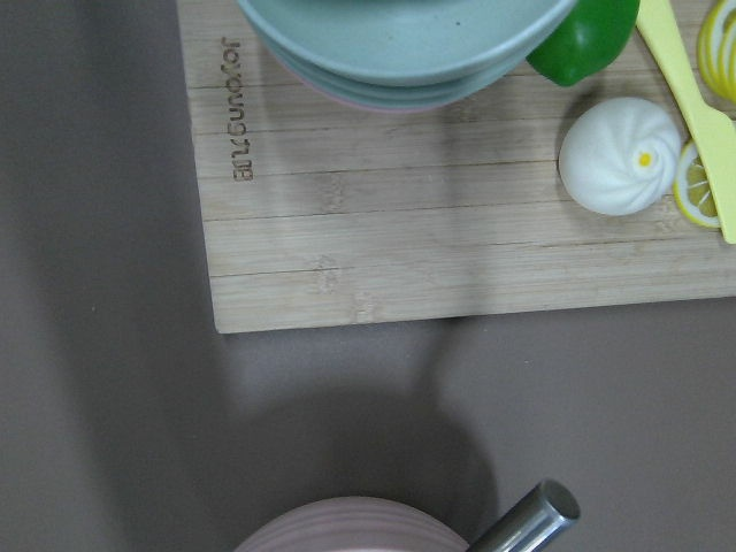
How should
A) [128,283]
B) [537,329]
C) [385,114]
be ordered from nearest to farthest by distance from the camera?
1. [385,114]
2. [128,283]
3. [537,329]

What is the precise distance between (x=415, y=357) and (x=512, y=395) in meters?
0.068

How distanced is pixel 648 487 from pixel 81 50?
1.423ft

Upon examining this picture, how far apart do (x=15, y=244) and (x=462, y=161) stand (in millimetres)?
251

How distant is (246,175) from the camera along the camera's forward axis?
28.0 centimetres

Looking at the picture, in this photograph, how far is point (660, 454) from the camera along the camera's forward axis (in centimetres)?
35.2

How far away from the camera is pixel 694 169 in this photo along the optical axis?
29.5 cm

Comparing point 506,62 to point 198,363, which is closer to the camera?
point 506,62

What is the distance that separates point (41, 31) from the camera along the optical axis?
10.78 inches

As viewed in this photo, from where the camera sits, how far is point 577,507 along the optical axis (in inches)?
8.25

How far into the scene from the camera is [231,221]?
285 mm

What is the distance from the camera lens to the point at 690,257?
0.310 metres

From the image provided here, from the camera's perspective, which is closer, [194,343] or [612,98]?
[612,98]

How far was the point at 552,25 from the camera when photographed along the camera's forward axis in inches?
6.51

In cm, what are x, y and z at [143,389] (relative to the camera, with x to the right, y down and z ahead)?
(-13.5, 6.9, 31.7)

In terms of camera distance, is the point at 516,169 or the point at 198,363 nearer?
the point at 516,169

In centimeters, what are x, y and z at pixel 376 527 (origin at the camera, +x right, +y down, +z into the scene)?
(0.4, 12.5, 26.3)

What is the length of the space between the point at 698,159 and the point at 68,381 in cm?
38.1

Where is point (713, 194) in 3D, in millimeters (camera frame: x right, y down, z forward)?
(191, -44, 295)

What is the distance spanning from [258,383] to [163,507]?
10.2 centimetres

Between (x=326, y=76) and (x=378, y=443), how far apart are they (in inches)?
9.18

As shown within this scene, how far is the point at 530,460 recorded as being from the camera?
346 mm

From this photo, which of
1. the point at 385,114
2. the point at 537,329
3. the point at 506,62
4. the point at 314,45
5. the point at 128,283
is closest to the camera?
the point at 506,62
